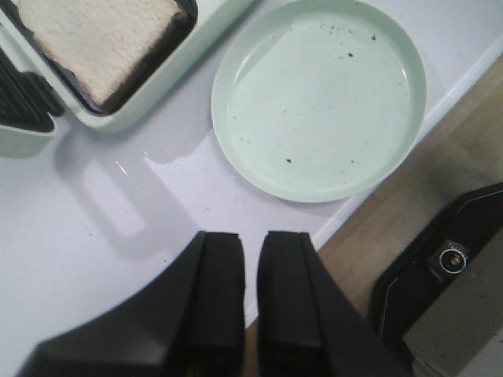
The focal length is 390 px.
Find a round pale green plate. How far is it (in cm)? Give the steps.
Pixel: (318, 102)
Opposite edges: (212, 100), (425, 100)
Size in pixels = 425 - 212 = 213 px
Real size ≈ 18.3 cm
Depth = focal length × real size / size in pixels = 390 × 18.3 / 213 = 33.5 cm
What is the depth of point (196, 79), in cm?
39.2
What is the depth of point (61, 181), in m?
0.414
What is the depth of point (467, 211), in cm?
88.0
